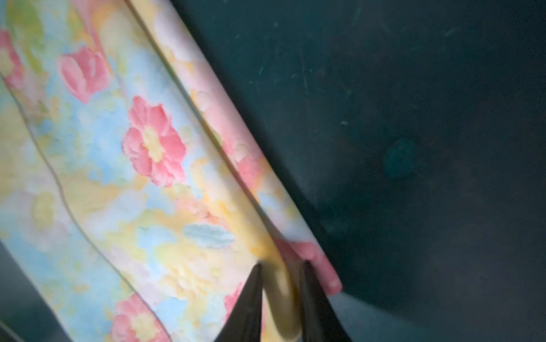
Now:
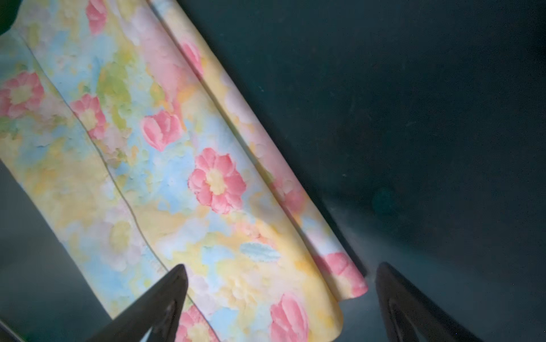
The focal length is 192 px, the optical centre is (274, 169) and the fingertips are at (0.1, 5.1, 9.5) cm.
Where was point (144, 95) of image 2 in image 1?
[60, 25]
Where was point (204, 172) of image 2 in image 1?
[139, 131]
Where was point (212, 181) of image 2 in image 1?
[149, 143]
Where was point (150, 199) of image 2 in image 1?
[80, 166]
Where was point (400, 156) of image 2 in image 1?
[431, 87]
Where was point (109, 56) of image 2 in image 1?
out of view
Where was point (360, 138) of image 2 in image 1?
[369, 63]
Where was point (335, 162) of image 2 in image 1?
[330, 105]
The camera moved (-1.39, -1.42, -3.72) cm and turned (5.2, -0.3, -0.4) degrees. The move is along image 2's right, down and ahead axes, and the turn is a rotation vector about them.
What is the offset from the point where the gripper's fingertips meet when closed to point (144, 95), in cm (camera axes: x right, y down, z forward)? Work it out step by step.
In image 1: (60, 25)
Lens distortion: small
With the camera's turn undone = (60, 25) rotated by (-5.2, 0.3, 0.4) degrees = (76, 50)
Disparity in x = 76 − 144 = -68 px
Pixels from centre = 76 − 274 = -198 px
Depth = (focal length × move right − pixels from centre × move ahead) / disparity = (192 × (-1.39) − (-198) × (-3.72)) / (-68) = (-266.88 − 736.56) / (-68) = -1003.44 / (-68) = 14.8 cm
Right of the camera ≈ -10.1 cm
Down from the camera ≈ -5.3 cm
From the fingertips = (right, down, depth) − fingertips = (-10.1, -5.3, 14.8) − (0.1, 5.1, 9.5) = (-10.2, -10.4, 5.3) cm
Between the fingers? no
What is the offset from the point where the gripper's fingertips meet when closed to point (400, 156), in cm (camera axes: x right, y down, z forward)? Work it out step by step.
In image 1: (431, 87)
Lens distortion: small
With the camera's turn undone = (431, 87) rotated by (-5.2, 0.3, 0.4) degrees = (428, 108)
Disparity in y = 108 − 156 = -48 px
Pixels from centre = 108 − 169 = -61 px
Depth = (focal length × move down − pixels from centre × move ahead) / disparity = (192 × (-1.42) − (-61) × (-3.72)) / (-48) = (-272.64 − 226.92) / (-48) = -499.56 / (-48) = 10.4 cm
Right of the camera = (x − centre x) × depth / focal length = (400 − 274) × 10.4 / 192 = 6.8 cm
Down from the camera = (y − centre y) × depth / focal length = (156 − 169) × 10.4 / 192 = -0.7 cm
From the fingertips = (right, down, depth) − fingertips = (6.8, -0.7, 10.4) − (0.1, 5.1, 9.5) = (6.7, -5.8, 0.9) cm
Between the fingers? no
